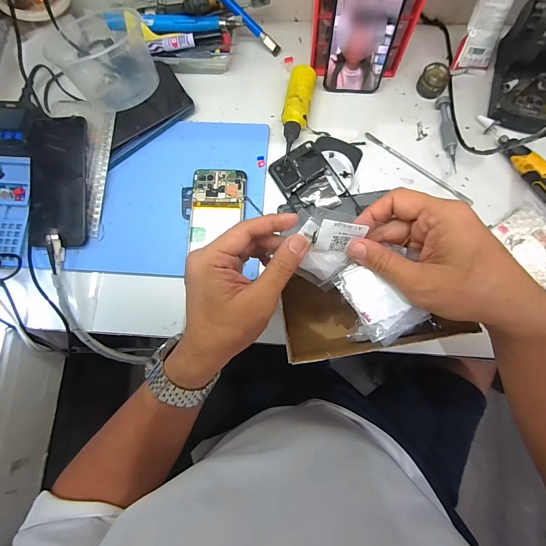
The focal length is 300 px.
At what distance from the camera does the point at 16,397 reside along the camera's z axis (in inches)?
16.10

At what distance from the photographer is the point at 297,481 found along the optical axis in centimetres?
29.6

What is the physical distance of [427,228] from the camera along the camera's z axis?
0.715ft

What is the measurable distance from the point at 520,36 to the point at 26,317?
27.73 inches

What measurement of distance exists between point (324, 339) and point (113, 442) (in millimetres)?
238

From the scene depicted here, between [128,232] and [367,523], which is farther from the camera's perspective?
[128,232]

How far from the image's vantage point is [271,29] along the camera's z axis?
45.6 centimetres

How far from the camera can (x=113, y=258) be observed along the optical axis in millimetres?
396

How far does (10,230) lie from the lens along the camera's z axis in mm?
403

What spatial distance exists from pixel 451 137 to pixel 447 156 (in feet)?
0.085

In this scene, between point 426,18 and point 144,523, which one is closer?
point 144,523

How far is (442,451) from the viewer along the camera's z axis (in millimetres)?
486

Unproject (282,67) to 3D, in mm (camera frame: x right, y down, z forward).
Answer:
(16, -306, 442)

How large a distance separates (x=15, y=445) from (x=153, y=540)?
1.061 feet

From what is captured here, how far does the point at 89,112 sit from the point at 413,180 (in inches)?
17.17

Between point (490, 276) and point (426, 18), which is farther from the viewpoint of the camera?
point (426, 18)

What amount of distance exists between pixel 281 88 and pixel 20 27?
35.5 centimetres

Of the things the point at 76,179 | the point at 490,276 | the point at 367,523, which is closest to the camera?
the point at 490,276

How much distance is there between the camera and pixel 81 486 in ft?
0.934

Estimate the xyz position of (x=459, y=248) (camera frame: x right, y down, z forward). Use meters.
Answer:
(0.128, -0.017, 0.202)

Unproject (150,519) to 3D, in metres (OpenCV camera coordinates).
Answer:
(-0.093, 0.186, 0.231)

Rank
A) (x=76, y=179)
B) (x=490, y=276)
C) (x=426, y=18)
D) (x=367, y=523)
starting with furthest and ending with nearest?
(x=426, y=18), (x=76, y=179), (x=367, y=523), (x=490, y=276)

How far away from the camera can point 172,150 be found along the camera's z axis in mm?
409
